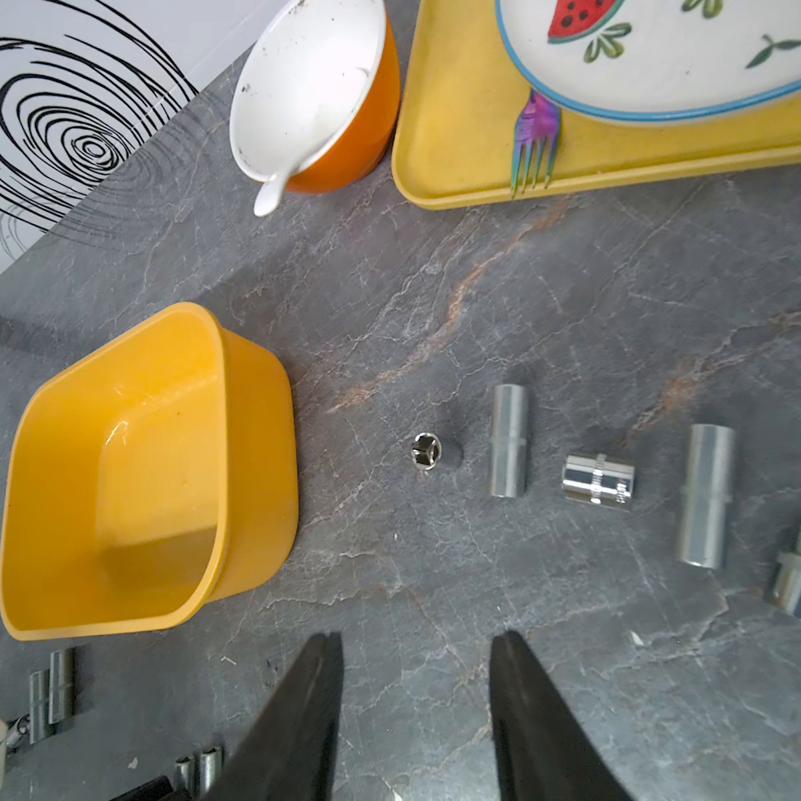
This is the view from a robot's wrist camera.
How far to the side of the end effector does the fork lie, in centimeters? Round it. Leave out the unit. Count left as positive.
-6
Give me the range from the camera to the fork. Measure in centimeters. Round it. Leave out the unit.
23
Tell me the sideways distance I'd have to cover to line up with the slim chrome steel socket seen at (x=709, y=474). Measure in centimeters. Round it. Leave out the unit. Use signs: + is left.
-11
